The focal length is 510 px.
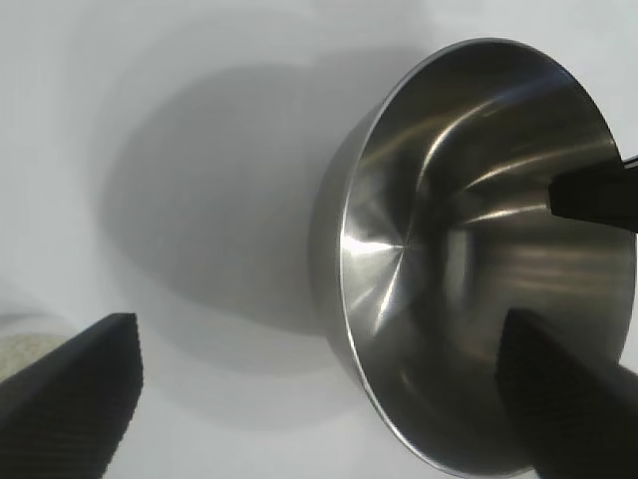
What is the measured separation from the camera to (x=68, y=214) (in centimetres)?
28.2

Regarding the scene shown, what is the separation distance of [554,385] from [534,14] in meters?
0.422

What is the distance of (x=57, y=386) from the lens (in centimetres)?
8.8

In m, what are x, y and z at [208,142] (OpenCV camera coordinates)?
(-0.072, -0.052, 0.317)

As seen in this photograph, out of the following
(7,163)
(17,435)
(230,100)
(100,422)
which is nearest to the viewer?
(17,435)

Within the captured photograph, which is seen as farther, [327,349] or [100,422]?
[327,349]

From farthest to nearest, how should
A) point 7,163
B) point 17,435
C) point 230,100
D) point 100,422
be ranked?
1. point 230,100
2. point 7,163
3. point 100,422
4. point 17,435

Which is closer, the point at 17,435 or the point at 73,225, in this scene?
the point at 17,435

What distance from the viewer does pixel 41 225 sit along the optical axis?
0.905 ft

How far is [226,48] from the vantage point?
32.6 centimetres

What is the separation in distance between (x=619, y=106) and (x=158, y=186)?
0.414 meters

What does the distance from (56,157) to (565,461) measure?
276 millimetres

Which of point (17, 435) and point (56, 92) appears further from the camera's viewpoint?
point (56, 92)

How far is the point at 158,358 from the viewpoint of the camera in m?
0.299

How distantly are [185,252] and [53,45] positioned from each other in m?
0.133

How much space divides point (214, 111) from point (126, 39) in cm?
6.2

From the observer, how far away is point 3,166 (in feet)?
0.883

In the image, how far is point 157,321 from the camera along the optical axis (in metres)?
0.300

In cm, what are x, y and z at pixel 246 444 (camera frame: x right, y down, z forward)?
(-4.9, 13.4, 31.9)

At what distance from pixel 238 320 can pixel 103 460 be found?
209mm

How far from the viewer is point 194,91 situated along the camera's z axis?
31.5cm

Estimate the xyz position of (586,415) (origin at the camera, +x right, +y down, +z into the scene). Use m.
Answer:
(0.044, 0.032, 0.088)

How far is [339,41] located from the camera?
0.362m
